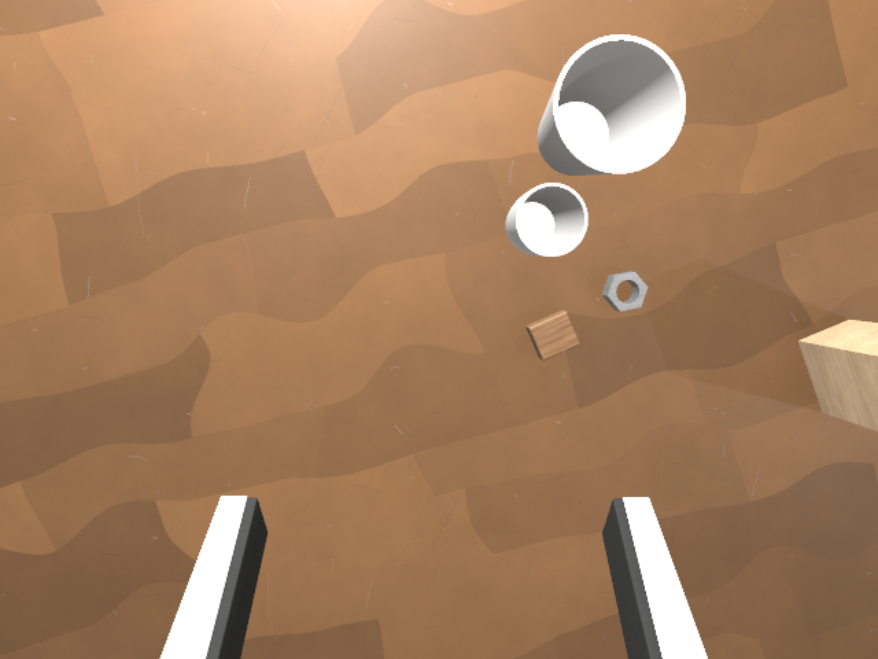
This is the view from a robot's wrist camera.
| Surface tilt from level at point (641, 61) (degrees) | 83 |
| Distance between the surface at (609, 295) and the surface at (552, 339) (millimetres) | 51 |
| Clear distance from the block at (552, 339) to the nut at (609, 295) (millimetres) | 31 |
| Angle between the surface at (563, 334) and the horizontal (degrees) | 0 |
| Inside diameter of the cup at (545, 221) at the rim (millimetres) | 41 |
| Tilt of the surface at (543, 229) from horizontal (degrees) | 0 |
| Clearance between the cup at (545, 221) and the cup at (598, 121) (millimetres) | 12 |
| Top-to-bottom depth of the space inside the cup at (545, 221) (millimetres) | 61 |
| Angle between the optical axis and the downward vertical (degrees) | 7 |
